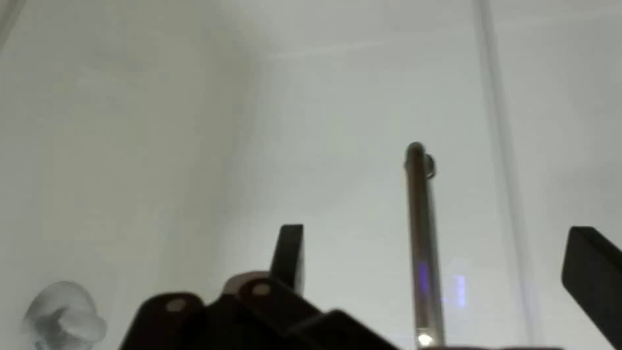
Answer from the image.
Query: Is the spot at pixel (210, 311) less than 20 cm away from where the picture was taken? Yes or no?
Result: Yes
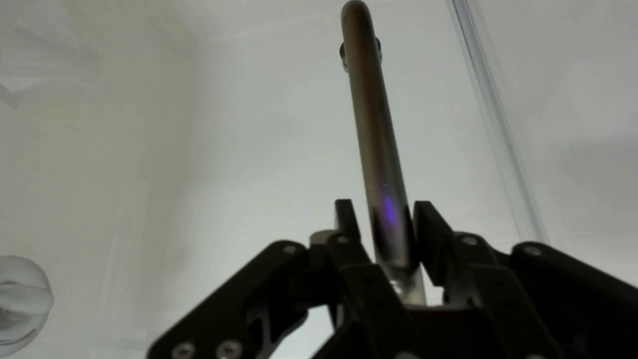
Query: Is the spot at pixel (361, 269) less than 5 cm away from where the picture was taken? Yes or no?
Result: No
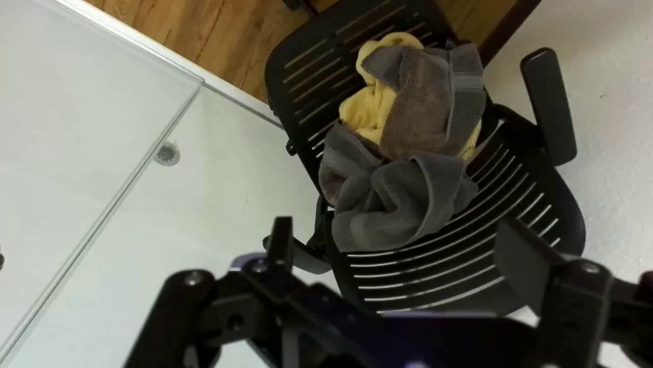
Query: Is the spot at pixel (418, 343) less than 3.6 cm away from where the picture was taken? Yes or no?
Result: No
